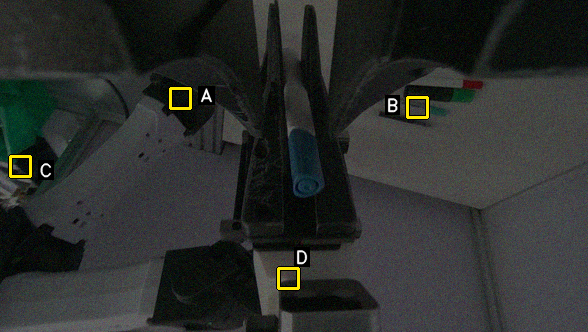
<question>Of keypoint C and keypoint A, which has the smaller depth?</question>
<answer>keypoint A</answer>
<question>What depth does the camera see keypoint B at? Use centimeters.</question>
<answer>50.8 cm</answer>
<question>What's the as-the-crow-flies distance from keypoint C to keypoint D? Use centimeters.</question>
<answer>71.1 cm</answer>
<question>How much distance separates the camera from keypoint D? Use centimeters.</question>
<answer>15.0 cm</answer>
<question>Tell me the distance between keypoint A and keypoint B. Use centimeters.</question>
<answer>38.1 cm</answer>
